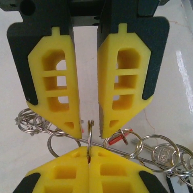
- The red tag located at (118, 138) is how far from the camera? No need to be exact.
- It's roughly 199 mm from the lens.
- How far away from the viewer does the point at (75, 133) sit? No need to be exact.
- It's about 93 mm away.
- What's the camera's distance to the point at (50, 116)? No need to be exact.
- The point at (50, 116) sits about 86 mm away.
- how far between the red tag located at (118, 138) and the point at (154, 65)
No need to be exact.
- About 139 mm apart.
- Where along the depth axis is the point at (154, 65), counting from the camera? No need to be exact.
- It's roughly 77 mm from the lens.
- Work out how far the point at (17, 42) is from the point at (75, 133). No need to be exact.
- Roughly 57 mm.
